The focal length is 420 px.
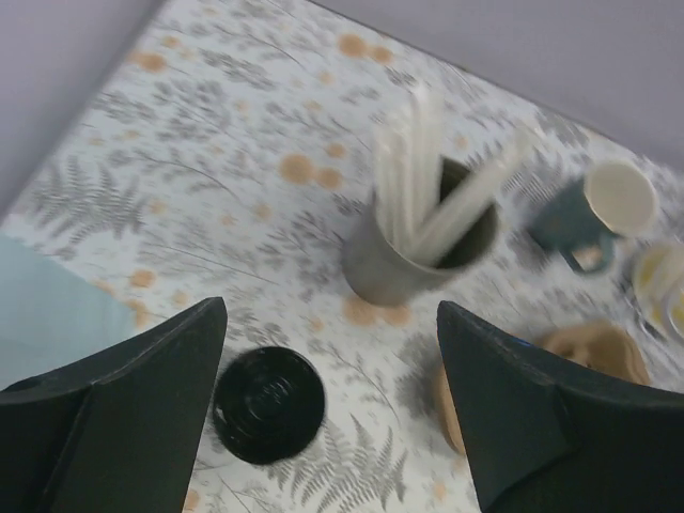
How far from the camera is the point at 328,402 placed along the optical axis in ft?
1.42

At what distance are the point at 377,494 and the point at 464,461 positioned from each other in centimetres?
9.8

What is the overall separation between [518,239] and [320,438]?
33.2 centimetres

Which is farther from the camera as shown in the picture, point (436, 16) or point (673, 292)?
point (436, 16)

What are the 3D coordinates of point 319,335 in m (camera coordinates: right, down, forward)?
(-0.016, 0.080, 0.451)

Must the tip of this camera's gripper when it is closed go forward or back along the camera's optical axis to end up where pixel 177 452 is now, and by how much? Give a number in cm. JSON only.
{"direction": "back", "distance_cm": 4.5}

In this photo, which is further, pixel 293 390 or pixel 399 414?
pixel 399 414

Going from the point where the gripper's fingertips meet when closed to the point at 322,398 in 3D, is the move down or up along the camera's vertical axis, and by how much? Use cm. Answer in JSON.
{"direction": "down", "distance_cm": 9.1}

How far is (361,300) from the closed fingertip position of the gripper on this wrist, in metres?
0.32

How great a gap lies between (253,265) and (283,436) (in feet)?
0.64

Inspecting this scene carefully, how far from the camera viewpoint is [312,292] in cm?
46.2

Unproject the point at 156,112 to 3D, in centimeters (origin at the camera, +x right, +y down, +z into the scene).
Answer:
(-21.1, -17.6, 49.6)

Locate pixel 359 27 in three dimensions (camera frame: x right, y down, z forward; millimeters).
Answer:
(36, -322, 575)

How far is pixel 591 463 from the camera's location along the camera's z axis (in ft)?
0.20

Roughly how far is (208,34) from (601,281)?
1.930 feet

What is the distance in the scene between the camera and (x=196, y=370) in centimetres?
11.7

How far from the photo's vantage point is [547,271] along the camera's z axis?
1.674ft

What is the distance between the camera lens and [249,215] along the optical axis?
0.48 m

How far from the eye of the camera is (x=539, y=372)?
0.272 ft

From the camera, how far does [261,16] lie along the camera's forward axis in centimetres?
55.6

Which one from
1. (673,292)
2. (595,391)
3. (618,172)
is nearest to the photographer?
(595,391)

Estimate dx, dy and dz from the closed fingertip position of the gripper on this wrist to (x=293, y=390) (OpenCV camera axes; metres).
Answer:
(-0.032, 0.089, 0.196)

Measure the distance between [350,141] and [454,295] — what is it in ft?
0.74

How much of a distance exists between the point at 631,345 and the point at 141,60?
0.64m

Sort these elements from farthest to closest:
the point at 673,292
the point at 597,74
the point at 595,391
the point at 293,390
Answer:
the point at 597,74 > the point at 673,292 > the point at 293,390 > the point at 595,391

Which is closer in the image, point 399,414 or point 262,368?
point 262,368

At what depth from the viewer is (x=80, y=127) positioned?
0.48m
